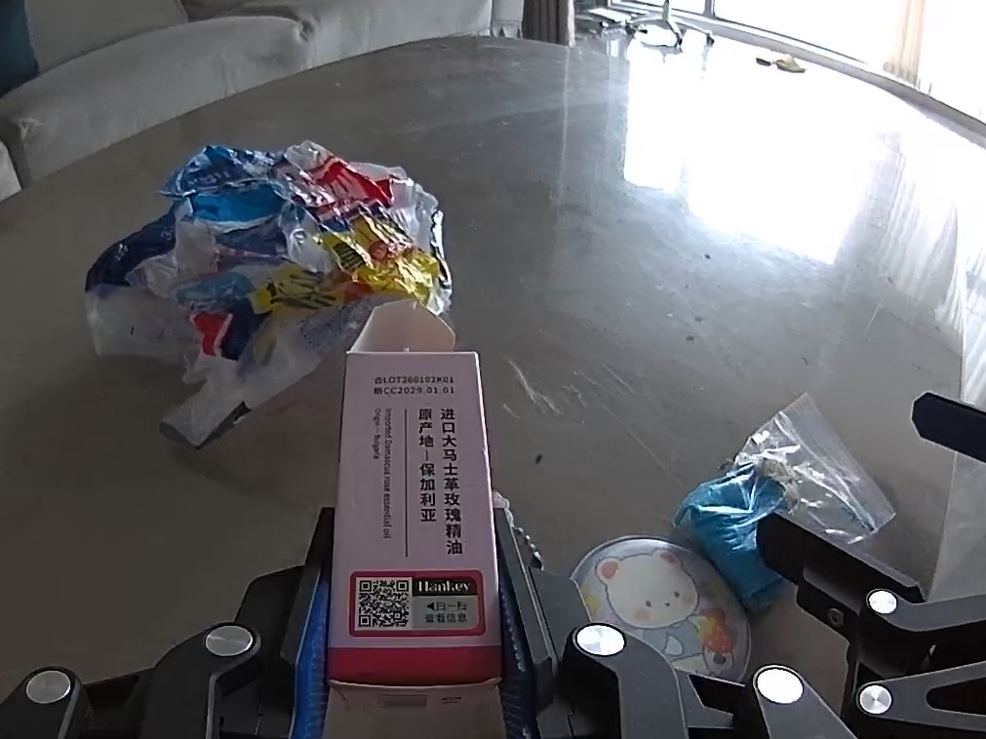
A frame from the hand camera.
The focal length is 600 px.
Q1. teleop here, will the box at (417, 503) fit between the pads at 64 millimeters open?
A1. yes

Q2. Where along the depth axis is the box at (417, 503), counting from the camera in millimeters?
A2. approximately 99 millimeters

